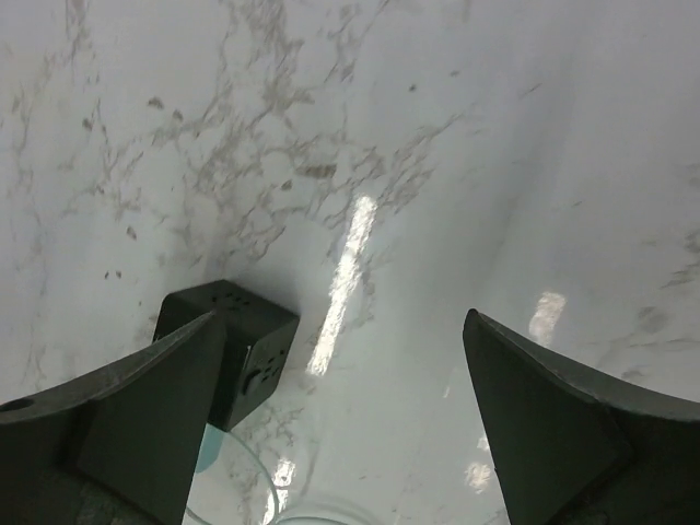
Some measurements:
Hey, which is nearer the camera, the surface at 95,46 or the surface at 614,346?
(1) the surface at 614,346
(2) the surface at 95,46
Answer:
(1) the surface at 614,346
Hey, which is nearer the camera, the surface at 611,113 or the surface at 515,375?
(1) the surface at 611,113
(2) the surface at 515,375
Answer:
(2) the surface at 515,375
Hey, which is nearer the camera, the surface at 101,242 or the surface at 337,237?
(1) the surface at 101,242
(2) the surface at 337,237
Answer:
(2) the surface at 337,237
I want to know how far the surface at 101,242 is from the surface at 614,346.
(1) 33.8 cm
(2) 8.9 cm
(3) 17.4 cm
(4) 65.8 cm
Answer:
(1) 33.8 cm
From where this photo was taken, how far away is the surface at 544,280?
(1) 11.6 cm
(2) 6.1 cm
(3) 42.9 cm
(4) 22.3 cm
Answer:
(4) 22.3 cm
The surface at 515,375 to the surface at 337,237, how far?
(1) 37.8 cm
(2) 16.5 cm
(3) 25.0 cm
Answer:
(2) 16.5 cm
